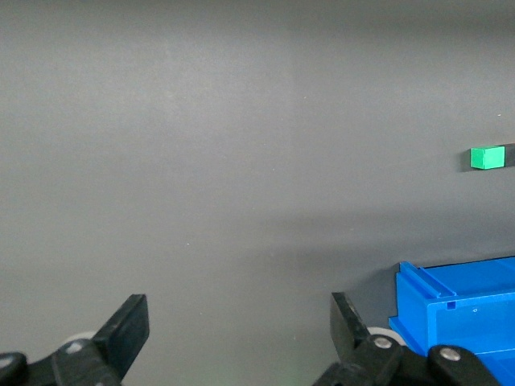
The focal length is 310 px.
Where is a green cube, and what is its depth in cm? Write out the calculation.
Position in the image: (484, 157)
Endpoints: (488, 147), (488, 168)
Size in pixels = 168 - 147 = 21 px
True size ≈ 3.6 cm
Distance = focal length * true size / size in pixels = 310 * 3.6 / 21 = 53.1 cm
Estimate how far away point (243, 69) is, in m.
0.532
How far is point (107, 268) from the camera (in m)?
0.593
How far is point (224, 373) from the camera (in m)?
0.639
